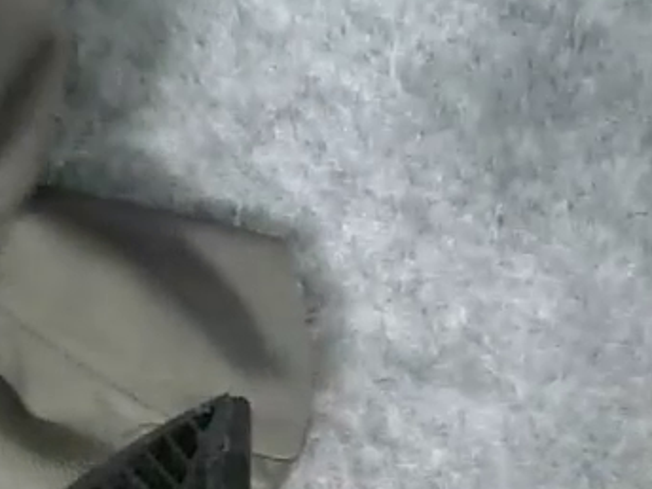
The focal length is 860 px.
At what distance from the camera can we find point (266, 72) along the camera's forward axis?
7.46 inches

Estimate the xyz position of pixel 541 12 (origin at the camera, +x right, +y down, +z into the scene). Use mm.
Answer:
(45, -49, 188)

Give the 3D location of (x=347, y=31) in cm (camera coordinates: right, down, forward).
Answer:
(0.5, -4.6, 18.8)

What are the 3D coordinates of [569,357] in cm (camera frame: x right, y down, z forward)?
(5.9, 2.7, 21.1)

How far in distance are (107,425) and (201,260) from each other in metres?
0.051

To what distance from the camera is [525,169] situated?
0.197m

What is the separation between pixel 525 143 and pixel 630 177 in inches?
0.98

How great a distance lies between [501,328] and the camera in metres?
0.208

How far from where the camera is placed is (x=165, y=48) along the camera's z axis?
0.616ft

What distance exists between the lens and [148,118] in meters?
0.191

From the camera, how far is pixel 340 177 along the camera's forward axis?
19.6 cm

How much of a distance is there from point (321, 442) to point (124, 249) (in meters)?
0.070

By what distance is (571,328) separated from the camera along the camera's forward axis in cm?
20.9

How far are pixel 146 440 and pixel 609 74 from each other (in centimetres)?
13.0

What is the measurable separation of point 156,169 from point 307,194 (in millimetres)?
35

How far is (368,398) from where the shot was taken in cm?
21.2

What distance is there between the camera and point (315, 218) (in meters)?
0.199

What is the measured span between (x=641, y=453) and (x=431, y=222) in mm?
82
